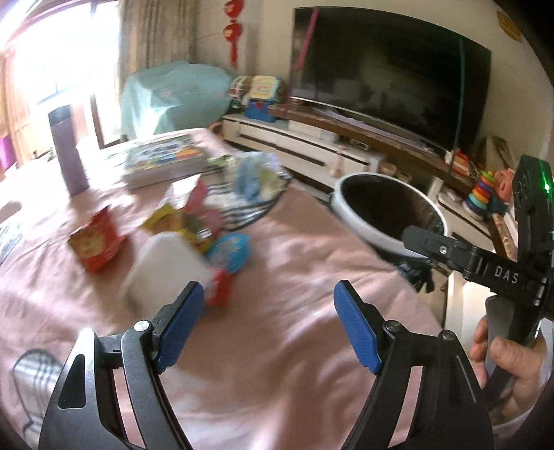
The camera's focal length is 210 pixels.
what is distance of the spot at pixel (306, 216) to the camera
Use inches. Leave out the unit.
11.1
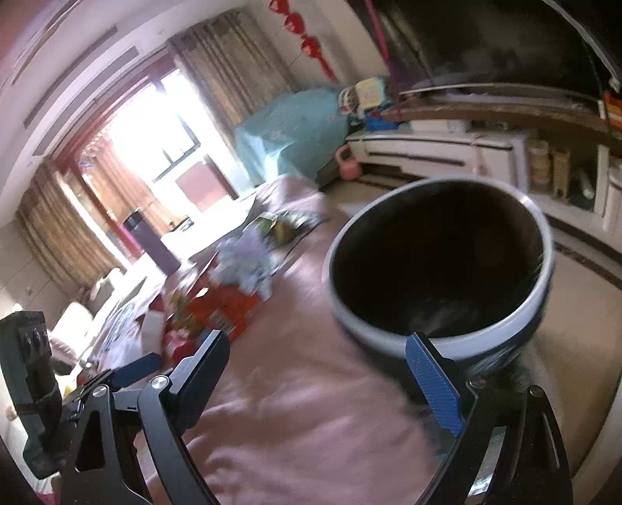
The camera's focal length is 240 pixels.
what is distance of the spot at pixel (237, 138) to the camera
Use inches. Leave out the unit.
77.0
